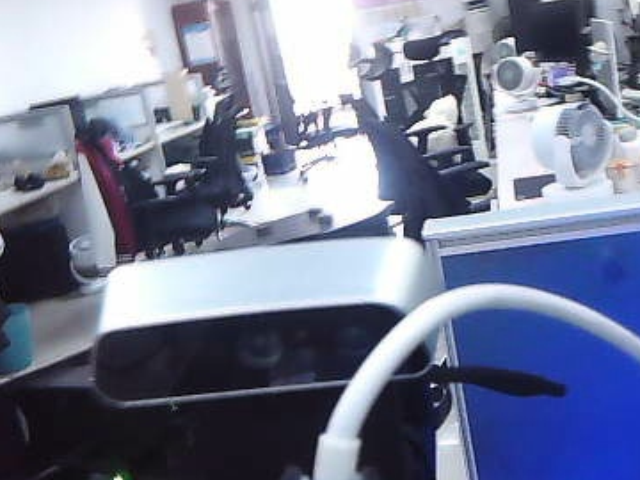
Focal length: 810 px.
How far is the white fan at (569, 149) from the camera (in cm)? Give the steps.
Physical size ≈ 22.9 cm
Edges: (534, 151), (614, 148)
Size in pixels = √((614 - 534)² + (151 - 148)²) = 80 px
Depth = focal length · physical size / size in pixels = 810 · 22.9 / 80 = 231.9 cm
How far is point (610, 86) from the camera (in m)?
2.71
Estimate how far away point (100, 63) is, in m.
5.55
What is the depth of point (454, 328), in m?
0.63
